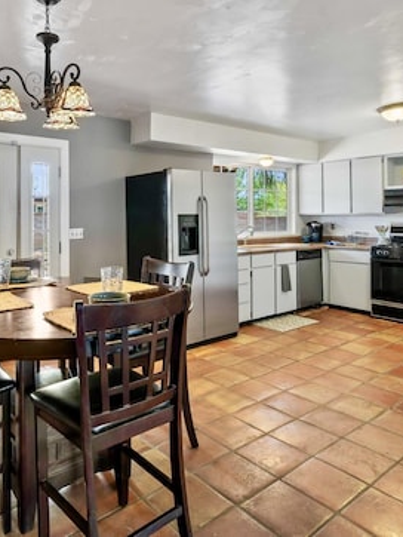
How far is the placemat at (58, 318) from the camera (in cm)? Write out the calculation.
Edge pixels: (44, 317), (76, 317)
Actual span ≈ 13.2 cm
Span in pixels = 76 - 44 = 32 px
Focal length ≈ 420 px
Distance = focal length × actual span / span in pixels = 420 × 13.2 / 32 = 173.2 cm
